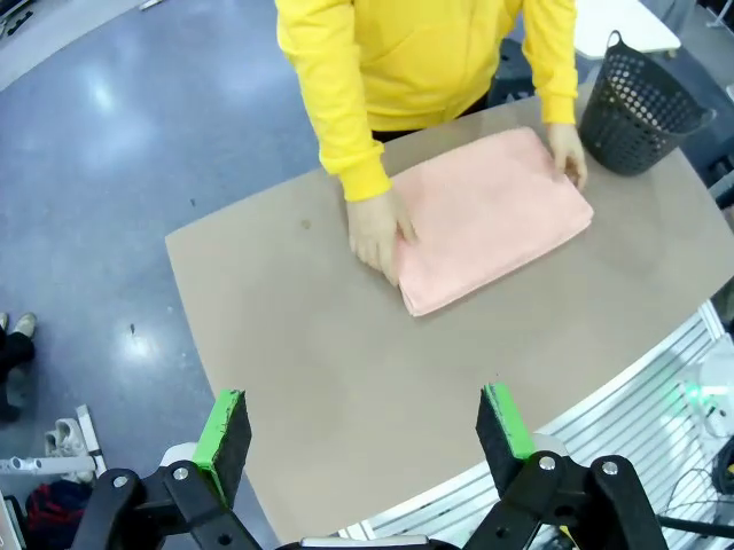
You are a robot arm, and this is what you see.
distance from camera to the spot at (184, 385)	1.49 m
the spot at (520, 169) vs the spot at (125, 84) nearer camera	the spot at (520, 169)
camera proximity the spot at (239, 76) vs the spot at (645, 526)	the spot at (645, 526)
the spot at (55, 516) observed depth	1.13 m
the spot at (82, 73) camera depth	2.07 m
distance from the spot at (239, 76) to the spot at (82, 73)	1.25 m
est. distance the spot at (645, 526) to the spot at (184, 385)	1.65 m
